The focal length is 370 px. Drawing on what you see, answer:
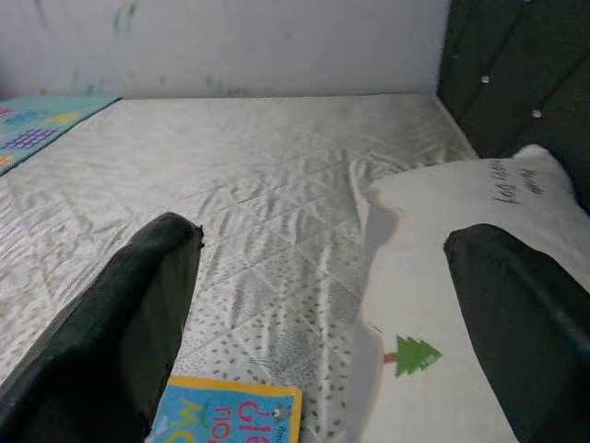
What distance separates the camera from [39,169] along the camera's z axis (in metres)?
1.031

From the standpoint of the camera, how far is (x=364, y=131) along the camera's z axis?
1.100 metres

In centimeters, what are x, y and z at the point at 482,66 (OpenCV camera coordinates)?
(45.8, -37.0, 91.5)

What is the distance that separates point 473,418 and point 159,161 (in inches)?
36.79

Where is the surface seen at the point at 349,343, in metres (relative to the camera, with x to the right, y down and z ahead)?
(0.077, 0.176, 0.531)

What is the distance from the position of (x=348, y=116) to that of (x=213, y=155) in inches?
17.91

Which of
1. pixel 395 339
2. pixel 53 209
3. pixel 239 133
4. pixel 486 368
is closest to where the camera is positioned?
pixel 486 368

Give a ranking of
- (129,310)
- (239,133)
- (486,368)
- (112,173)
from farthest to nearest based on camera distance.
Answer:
1. (239,133)
2. (112,173)
3. (486,368)
4. (129,310)

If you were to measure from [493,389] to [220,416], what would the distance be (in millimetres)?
435

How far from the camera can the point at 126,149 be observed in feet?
3.596

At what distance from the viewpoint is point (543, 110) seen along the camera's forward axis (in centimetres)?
65.5

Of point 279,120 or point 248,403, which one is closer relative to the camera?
point 248,403

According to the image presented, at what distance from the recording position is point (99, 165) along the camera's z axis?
102.2 cm

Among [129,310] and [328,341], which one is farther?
[328,341]

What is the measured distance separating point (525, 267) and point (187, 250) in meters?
0.073

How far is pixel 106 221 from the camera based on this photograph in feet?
2.621

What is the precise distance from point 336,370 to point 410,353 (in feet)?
0.525

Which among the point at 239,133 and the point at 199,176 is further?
the point at 239,133

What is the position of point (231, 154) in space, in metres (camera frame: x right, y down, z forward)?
(-0.173, -0.175, 1.032)

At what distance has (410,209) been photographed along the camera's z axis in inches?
21.00

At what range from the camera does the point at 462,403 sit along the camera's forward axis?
1.023ft

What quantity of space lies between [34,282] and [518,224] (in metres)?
0.760

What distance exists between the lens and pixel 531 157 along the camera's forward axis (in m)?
0.614
